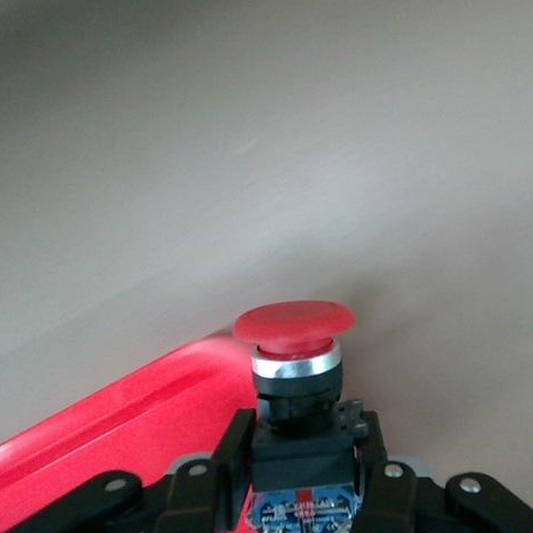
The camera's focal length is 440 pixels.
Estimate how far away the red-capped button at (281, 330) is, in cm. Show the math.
True size ≈ 3.9 cm
Edge pixels: (236, 336), (352, 323)
Size in the image = sqrt((352 - 236)^2 + (336 - 323)^2) = 117 px
Distance = focal length * true size / size in the image = 440 * 3.9 / 117 = 14.7 cm
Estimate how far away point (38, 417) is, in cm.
24.9
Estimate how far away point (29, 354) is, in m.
0.25
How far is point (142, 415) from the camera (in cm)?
24.9
